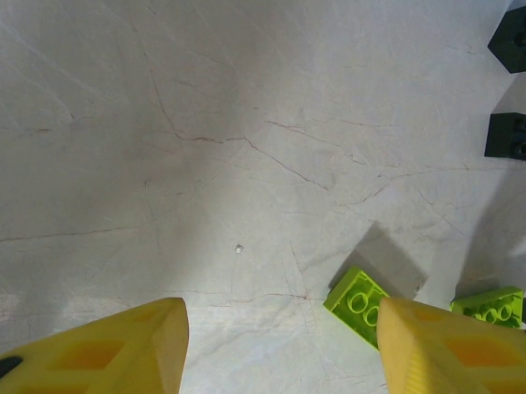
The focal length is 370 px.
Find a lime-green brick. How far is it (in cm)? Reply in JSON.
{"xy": [354, 301], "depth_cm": 22.7}
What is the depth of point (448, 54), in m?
0.24
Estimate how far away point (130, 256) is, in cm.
18.3
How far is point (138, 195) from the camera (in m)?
0.18
